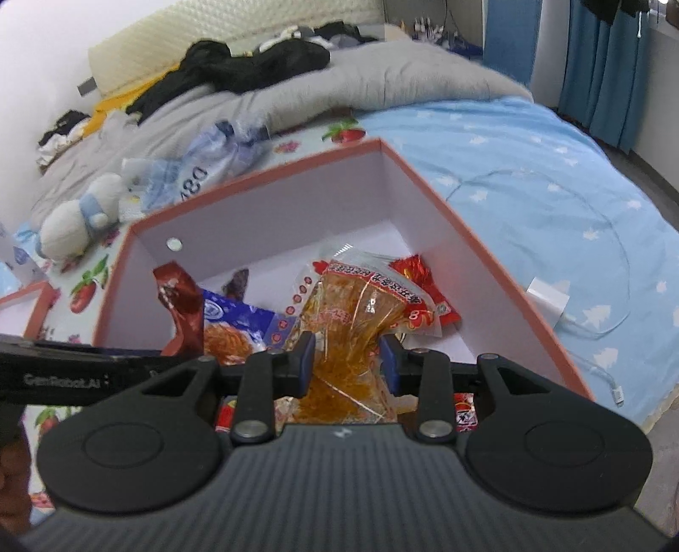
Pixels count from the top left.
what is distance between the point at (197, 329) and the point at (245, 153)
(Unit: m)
~0.405 m.

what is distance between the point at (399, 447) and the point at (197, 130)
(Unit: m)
~0.693 m.

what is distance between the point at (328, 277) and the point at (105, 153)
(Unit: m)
~0.973 m.

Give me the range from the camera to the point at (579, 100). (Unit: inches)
~57.0 in.

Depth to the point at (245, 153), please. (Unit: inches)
~20.2 in.

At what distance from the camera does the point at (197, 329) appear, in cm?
~19.3 cm.

